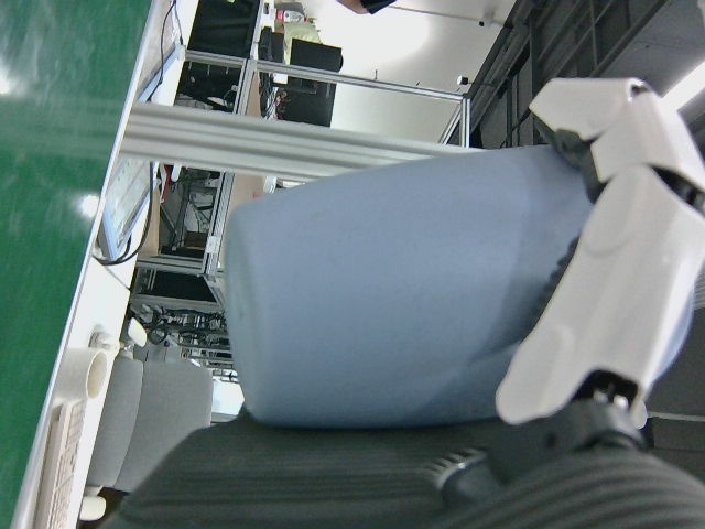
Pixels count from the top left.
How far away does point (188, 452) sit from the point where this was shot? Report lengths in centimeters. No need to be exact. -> 10 cm
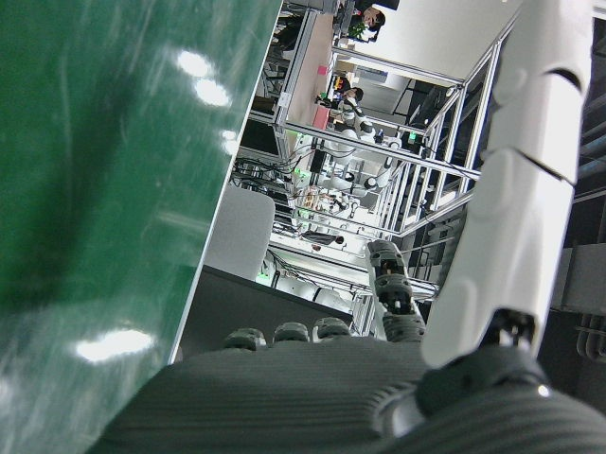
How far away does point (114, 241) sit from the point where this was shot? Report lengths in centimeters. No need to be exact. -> 15 cm
